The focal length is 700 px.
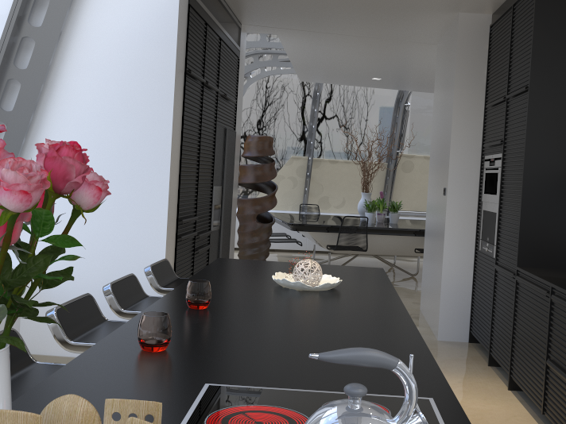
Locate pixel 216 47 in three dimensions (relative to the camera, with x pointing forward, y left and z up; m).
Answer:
(6.07, 0.57, 1.42)

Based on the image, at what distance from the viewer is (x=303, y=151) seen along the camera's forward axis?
42.2ft

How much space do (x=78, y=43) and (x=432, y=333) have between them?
3941 mm

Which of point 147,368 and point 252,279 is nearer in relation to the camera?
point 147,368

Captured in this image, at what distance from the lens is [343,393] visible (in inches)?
68.2

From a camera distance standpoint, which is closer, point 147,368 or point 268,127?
point 147,368

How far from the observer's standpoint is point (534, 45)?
4663mm

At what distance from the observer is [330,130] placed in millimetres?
12807

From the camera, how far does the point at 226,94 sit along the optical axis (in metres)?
6.52

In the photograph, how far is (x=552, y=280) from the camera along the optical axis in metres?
4.10

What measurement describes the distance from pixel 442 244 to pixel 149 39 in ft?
10.2

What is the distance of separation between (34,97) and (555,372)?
3.69 metres

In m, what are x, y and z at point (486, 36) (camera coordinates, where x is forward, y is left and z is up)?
(6.06, -1.79, 1.54)

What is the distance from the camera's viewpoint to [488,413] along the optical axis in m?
4.29

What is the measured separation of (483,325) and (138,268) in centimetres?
278

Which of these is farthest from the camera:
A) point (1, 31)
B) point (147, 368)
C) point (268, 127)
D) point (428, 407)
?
point (268, 127)

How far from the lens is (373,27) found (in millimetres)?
6913

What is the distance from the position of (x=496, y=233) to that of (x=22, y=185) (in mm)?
5004

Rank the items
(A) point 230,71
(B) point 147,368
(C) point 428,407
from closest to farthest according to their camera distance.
(C) point 428,407 → (B) point 147,368 → (A) point 230,71

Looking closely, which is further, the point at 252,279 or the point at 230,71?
the point at 230,71

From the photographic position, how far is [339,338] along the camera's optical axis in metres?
2.33

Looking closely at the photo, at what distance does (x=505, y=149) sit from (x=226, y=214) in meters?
2.88

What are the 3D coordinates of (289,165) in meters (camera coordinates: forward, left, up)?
(12.86, -0.13, 0.85)
